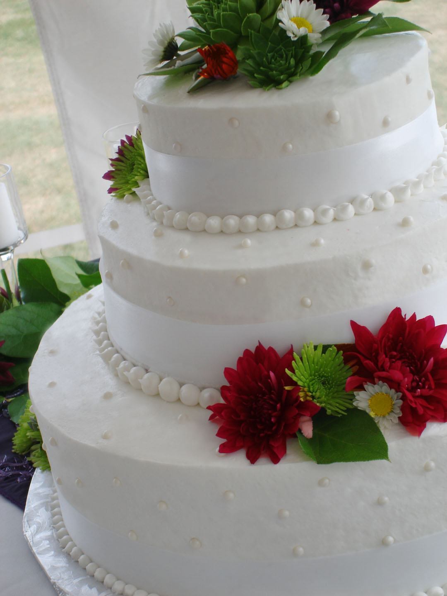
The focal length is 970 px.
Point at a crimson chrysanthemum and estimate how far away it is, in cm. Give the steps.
Pixel: (260, 406)
Opposite edges: (253, 463), (269, 347)
Span in pixels = sqrt((269 - 253)**2 + (463 - 347)**2) = 117 px
Real span ~ 7.8 cm
Depth = focal length * real span / span in pixels = 970 * 7.8 / 117 = 64.7 cm
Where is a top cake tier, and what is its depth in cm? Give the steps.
Pixel: (292, 133)
Opposite edges: (146, 159), (433, 107)
Span in pixels = sqrt((433 - 146)**2 + (159 - 107)**2) = 292 px
Real span ~ 20.0 cm
Depth = focal length * real span / span in pixels = 970 * 20.0 / 292 = 66.4 cm
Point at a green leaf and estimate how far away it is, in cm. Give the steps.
Pixel: (344, 438)
Opposite edges: (299, 438), (385, 440)
Span in pixels = sqrt((385 - 299)**2 + (440 - 438)**2) = 86 px
Real span ~ 5.7 cm
Depth = focal length * real span / span in pixels = 970 * 5.7 / 86 = 64.3 cm
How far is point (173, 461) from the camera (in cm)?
66.0
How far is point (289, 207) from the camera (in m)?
0.675
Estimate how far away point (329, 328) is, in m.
0.665
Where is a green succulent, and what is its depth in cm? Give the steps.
Pixel: (276, 59)
Opposite edges: (241, 61), (321, 55)
Span in pixels = sqrt((321 - 241)**2 + (61 - 55)**2) = 80 px
Real span ~ 5.4 cm
Depth = focal length * real span / span in pixels = 970 * 5.4 / 80 = 65.5 cm
